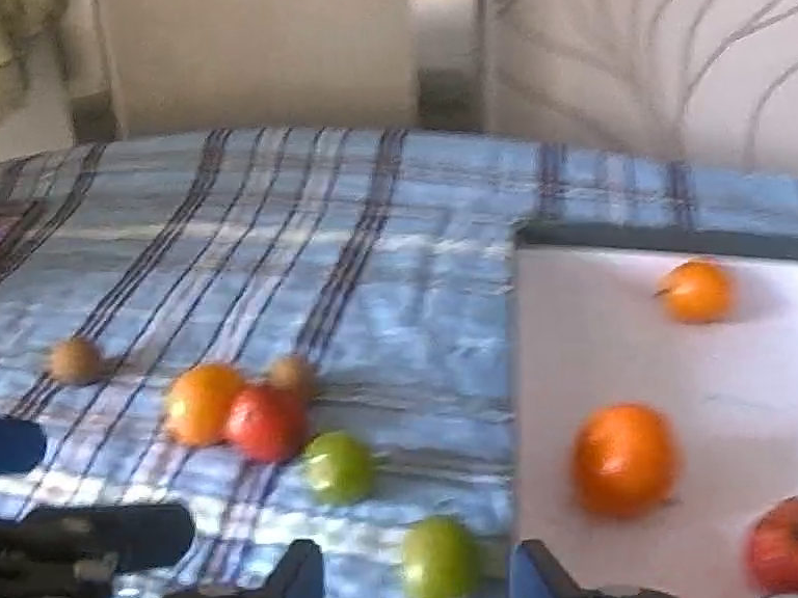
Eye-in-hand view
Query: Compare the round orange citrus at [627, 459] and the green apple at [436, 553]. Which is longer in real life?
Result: The round orange citrus
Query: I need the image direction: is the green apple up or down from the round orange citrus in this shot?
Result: Down
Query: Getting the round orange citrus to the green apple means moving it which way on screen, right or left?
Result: Left
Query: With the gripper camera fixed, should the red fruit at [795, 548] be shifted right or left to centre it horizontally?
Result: Left
